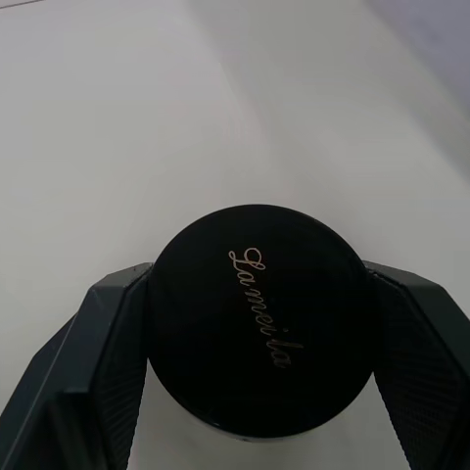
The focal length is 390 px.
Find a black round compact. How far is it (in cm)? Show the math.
Location: (262, 313)
Opposite edges: (149, 321), (377, 321)
Apparent size = 377 − 149 = 228 px
Actual size ≈ 4.7 cm
Distance = focal length × actual size ÷ apparent size = 390 × 4.7 ÷ 228 = 8.0 cm
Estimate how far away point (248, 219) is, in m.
0.09
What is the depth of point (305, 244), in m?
0.08
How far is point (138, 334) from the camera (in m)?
0.08
